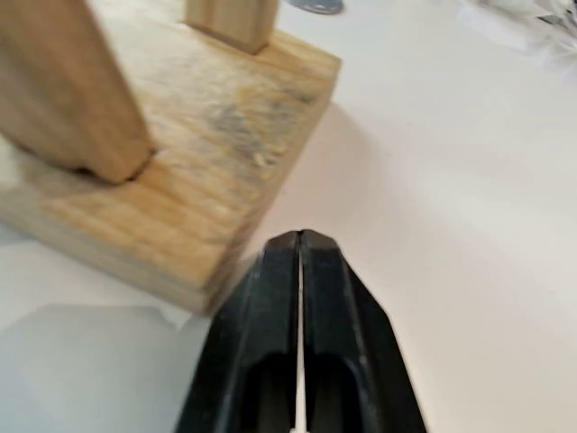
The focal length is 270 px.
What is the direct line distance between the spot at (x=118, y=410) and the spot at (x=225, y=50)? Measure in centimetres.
14.0cm

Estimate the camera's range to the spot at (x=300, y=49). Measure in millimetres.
140mm

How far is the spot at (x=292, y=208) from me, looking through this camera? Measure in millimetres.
107mm

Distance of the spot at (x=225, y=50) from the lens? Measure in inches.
4.9in

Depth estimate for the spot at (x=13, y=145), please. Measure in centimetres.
8.0cm

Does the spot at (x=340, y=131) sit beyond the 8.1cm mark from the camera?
yep

